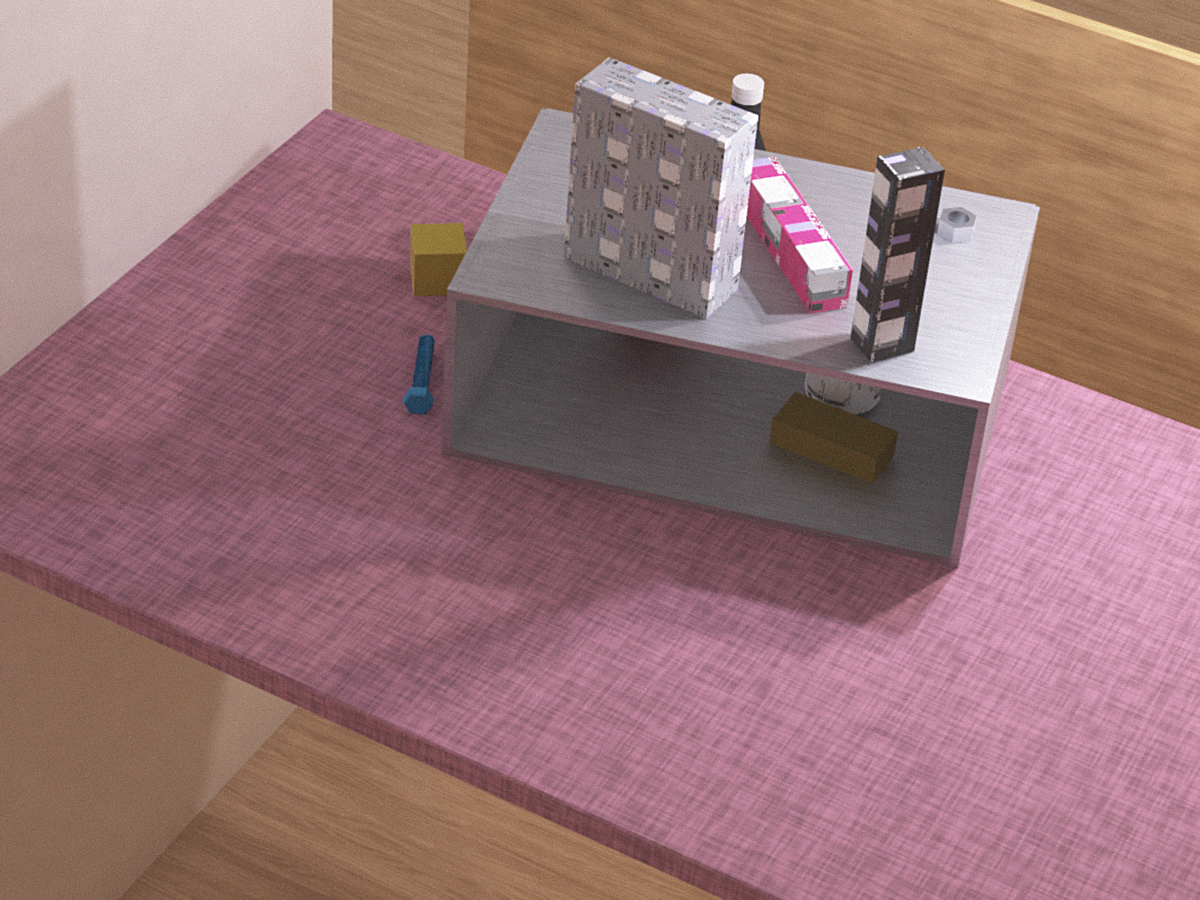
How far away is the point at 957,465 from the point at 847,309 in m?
0.223

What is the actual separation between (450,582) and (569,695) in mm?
173

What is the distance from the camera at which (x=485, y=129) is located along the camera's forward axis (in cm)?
346.2

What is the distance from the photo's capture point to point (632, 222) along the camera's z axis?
250.8 centimetres

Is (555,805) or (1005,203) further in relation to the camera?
(1005,203)

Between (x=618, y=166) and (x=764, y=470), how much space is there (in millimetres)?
345

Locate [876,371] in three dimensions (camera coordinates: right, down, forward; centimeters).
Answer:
(24.2, -6.9, 247.8)

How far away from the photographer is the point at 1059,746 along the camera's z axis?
2.408 meters

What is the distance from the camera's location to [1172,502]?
266.7cm

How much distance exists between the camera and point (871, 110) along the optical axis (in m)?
3.164

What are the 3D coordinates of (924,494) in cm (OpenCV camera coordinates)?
(30.2, 4.1, 263.9)

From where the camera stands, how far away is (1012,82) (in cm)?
305.3

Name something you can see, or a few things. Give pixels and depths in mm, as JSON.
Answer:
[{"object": "block", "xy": [833, 437], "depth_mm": 2649}]

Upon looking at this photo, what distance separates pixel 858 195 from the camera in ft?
8.815

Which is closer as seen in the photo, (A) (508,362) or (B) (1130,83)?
(A) (508,362)

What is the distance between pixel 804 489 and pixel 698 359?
0.693 feet

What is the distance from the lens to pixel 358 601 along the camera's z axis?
2492mm

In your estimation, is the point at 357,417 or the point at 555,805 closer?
the point at 555,805
